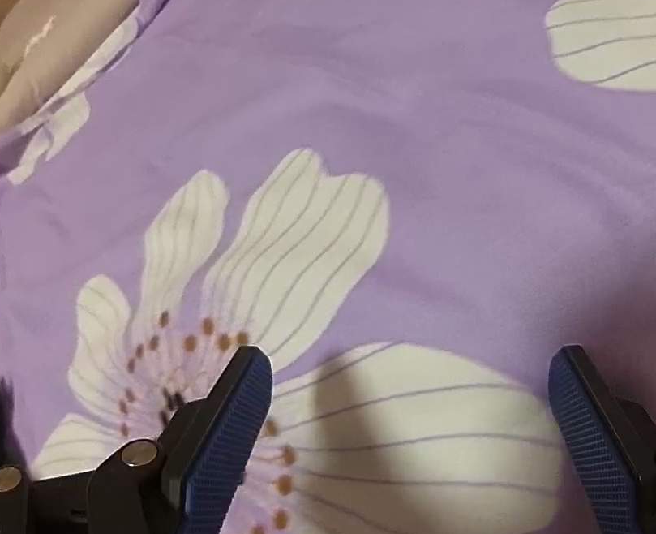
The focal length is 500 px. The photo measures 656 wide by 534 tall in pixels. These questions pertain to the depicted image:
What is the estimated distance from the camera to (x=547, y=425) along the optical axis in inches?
4.07

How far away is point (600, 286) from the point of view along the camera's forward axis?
10.7 centimetres

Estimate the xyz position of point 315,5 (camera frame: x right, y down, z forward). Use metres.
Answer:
(-0.011, -0.143, 0.249)

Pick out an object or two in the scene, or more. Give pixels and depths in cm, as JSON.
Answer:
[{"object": "purple bedspread", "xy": [416, 91], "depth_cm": 17.2}]

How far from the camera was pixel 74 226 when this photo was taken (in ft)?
1.007

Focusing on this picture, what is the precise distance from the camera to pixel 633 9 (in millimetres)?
127

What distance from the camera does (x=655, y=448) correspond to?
0.224ft

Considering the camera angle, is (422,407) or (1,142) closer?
(422,407)

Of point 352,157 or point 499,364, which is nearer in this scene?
point 499,364

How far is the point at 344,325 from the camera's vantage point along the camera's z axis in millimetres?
145

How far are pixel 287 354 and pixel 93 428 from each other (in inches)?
4.58

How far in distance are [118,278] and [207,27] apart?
194 mm

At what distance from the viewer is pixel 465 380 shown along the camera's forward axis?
119 mm

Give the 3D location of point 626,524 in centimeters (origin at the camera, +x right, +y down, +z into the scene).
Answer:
(4.5, 4.3, 6.2)

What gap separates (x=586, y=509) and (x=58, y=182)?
1.348 feet

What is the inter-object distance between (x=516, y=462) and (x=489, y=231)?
0.201 ft

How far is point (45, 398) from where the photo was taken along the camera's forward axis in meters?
0.239

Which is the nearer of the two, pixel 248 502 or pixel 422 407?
pixel 422 407
